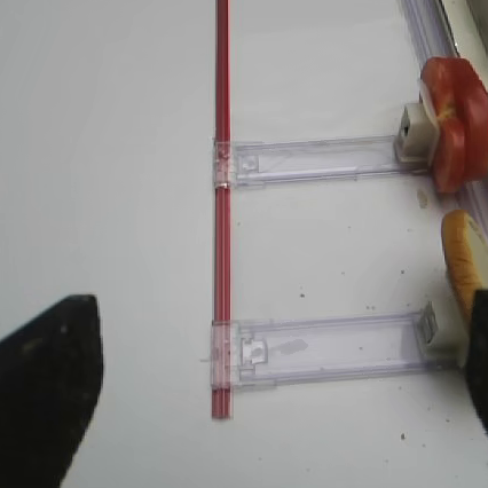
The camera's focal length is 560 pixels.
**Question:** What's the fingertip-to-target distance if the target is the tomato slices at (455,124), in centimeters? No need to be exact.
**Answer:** 26

